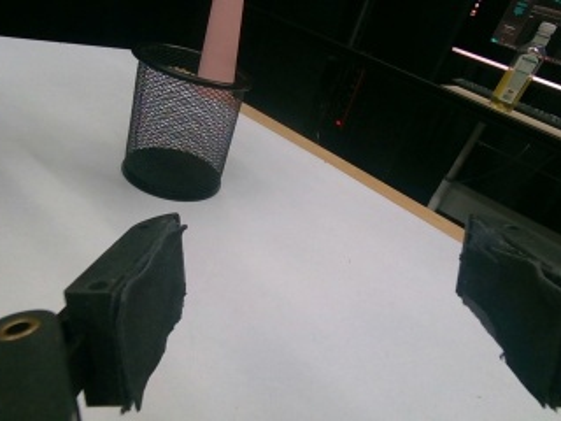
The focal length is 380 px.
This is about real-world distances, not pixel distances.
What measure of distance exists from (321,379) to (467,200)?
1609 mm

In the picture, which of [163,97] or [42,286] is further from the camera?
[163,97]

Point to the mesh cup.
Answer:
[181, 123]

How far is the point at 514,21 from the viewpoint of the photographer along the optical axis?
136.1 cm

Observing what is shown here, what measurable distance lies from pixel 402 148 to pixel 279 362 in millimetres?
1593

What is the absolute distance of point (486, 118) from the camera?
1.001 metres

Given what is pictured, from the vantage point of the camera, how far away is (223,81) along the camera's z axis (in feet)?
0.897

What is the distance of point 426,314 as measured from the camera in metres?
0.279

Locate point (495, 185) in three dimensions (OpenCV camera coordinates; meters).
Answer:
(0.893, -0.106, 1.560)

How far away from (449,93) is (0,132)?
1036 mm

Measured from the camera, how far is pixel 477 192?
160.1 centimetres

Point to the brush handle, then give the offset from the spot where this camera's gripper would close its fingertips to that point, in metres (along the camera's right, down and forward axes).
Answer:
(221, 34), offset (-0.050, -0.123, 0.141)

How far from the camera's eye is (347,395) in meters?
0.199

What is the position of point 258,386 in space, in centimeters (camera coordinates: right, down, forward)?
(-1.1, 8.7, 18.8)

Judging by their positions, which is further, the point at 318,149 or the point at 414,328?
the point at 318,149

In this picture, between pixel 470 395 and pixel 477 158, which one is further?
pixel 477 158

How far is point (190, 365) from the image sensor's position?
187 mm

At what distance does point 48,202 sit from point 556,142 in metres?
1.079

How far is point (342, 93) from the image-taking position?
6.560 feet
